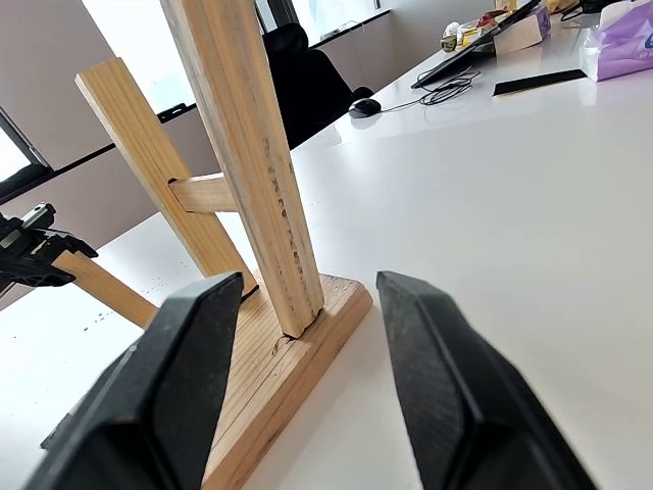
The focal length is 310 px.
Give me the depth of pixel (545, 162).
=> 31.3 cm or so.
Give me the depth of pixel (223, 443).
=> 17.8 cm or so.
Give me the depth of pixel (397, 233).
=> 31.7 cm or so.
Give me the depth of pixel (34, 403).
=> 33.1 cm or so.
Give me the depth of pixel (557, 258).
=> 21.4 cm or so.
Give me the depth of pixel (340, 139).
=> 72.6 cm or so.
